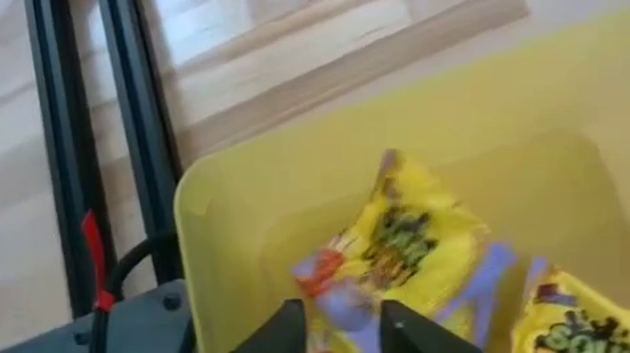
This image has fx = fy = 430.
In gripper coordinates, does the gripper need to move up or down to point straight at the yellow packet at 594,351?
Down

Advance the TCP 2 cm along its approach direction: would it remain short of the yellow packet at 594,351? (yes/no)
Yes

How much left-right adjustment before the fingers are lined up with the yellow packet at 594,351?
9.9 cm to the right

